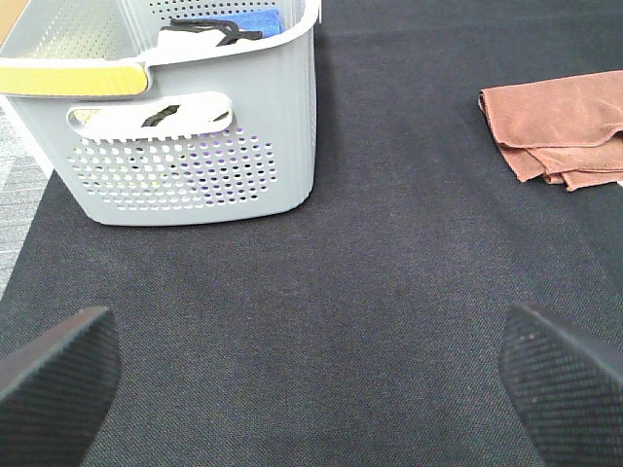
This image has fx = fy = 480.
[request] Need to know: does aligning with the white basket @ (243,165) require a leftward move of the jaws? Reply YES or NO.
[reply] YES
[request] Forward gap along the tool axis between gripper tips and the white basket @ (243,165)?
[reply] Roughly 280 millimeters
